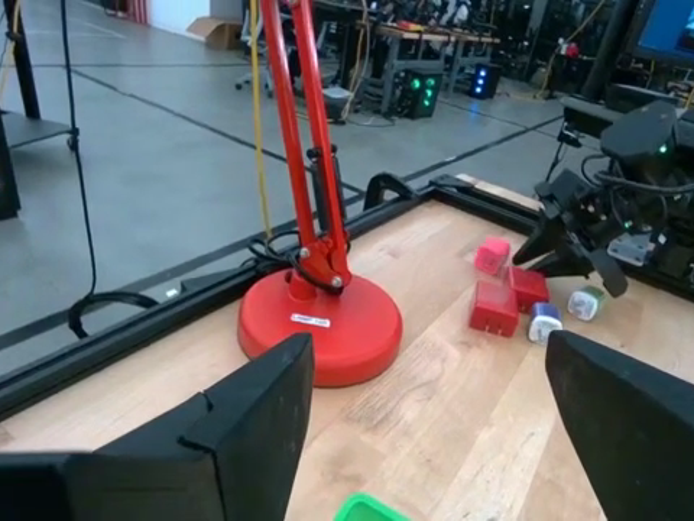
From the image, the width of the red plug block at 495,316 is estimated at 4.4 cm.
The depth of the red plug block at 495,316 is 46.8 cm.
